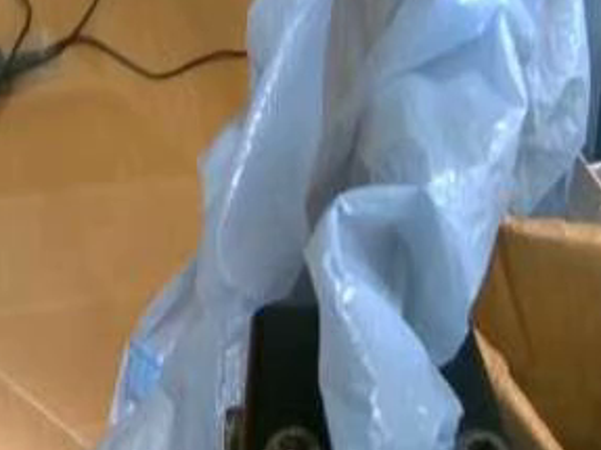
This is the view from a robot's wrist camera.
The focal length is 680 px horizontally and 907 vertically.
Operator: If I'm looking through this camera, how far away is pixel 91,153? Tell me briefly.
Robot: Maybe 103.4 cm.
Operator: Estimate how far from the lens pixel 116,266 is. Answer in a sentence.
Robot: It's about 98.2 cm away.
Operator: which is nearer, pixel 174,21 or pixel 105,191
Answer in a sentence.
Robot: The nearer one is pixel 105,191.
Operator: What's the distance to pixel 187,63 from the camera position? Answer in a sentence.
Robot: It's roughly 117.0 cm from the lens.
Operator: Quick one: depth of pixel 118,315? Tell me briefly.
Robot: About 95.4 cm from the camera.
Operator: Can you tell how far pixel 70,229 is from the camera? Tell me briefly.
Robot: About 97.5 cm.
